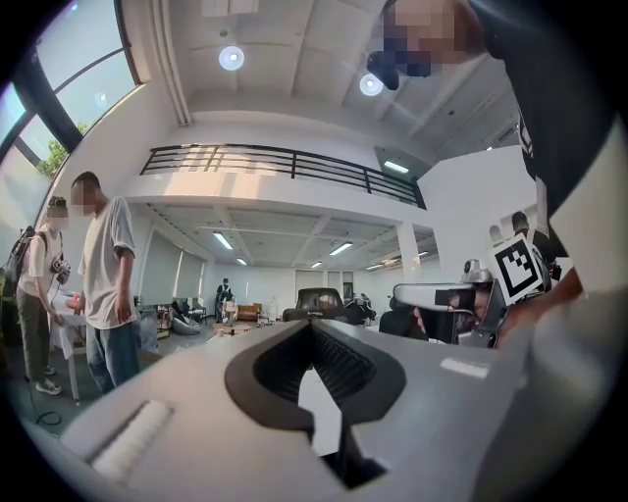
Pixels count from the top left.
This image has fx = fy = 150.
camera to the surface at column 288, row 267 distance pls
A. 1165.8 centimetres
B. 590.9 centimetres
B

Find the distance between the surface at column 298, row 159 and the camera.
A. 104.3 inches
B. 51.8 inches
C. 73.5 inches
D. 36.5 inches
A

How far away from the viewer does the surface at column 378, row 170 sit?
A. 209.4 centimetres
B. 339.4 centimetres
B

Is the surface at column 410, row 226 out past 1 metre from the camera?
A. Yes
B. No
A

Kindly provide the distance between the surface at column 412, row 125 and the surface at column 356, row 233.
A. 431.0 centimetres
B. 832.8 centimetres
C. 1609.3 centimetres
A

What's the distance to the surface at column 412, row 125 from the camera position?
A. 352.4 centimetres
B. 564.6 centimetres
A

